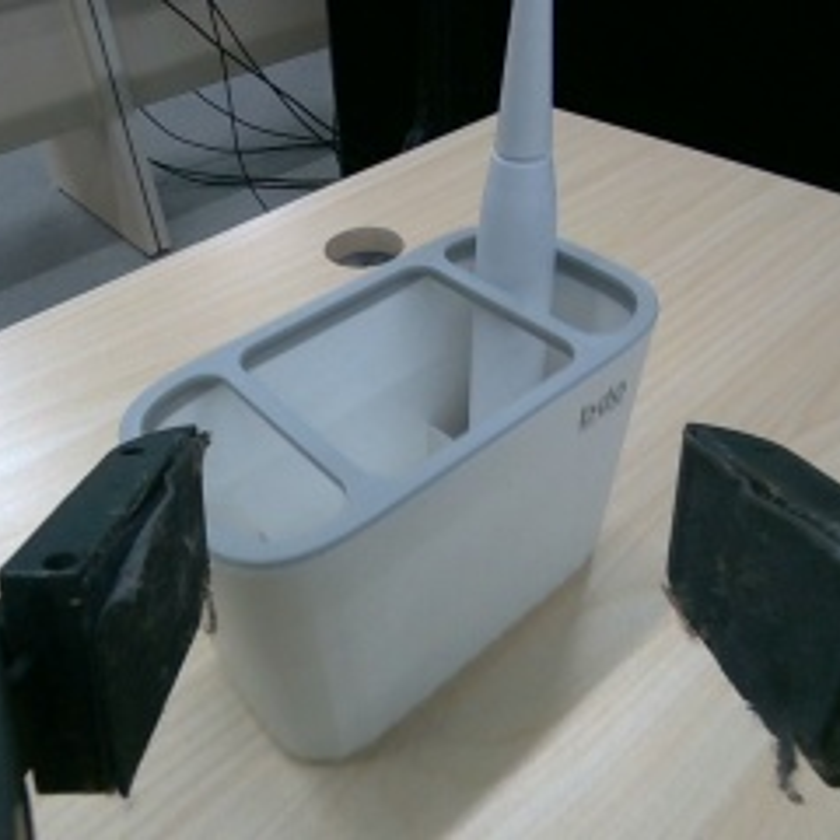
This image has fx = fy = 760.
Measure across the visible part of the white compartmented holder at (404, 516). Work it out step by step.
True size ≈ 12.3 cm
Edge pixels: (342, 290), (510, 621)
Size in pixels = √((510 − 342)² + (621 − 290)²) = 371 px
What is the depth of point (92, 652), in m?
0.068
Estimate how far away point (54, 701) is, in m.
0.070
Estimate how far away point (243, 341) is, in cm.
21.5
